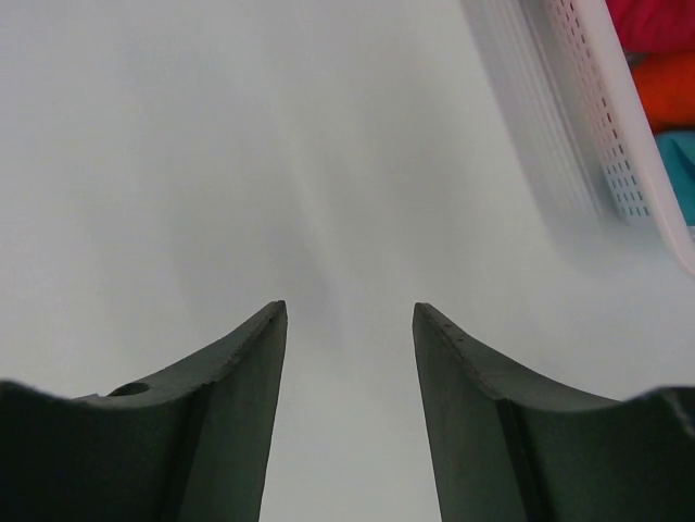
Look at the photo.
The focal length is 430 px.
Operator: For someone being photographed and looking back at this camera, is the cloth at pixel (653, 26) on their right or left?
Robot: left
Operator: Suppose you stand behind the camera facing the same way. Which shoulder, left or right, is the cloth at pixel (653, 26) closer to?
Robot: right
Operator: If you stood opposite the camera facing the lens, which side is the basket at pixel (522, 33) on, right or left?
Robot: left
